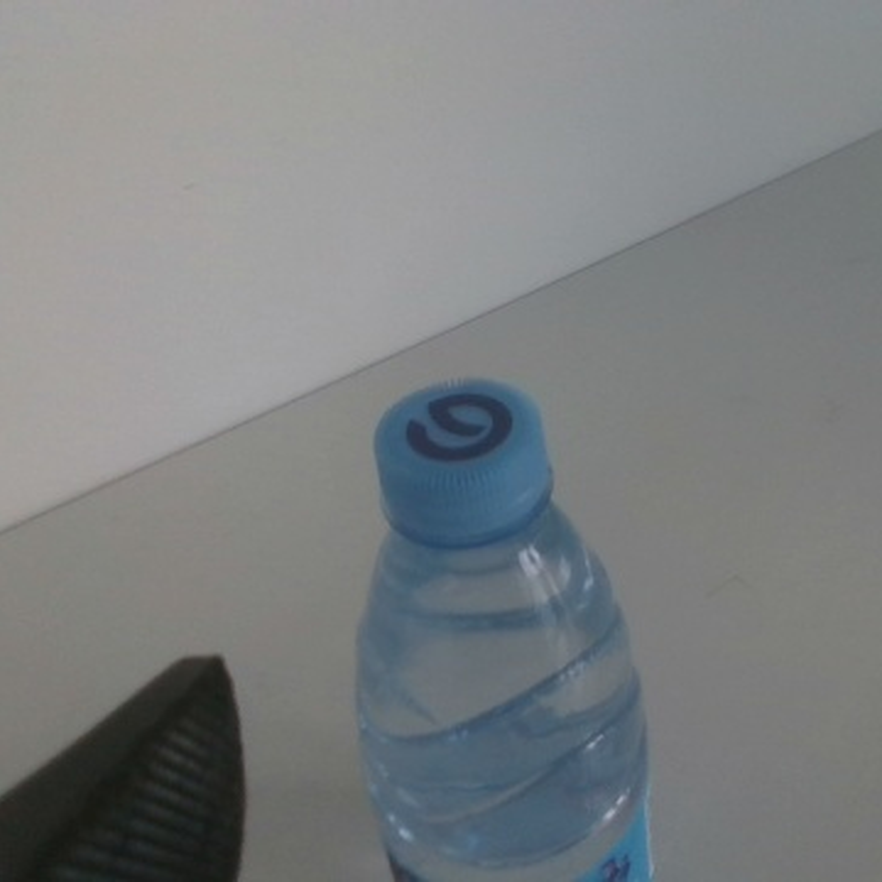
The bottle: left or right of the hand? Tell me briefly.
Left, judging by the image.
Compute the distance along the gripper's forward axis from the finger tips to the bottle. Tell me briefly.
Something like 9.5 cm.
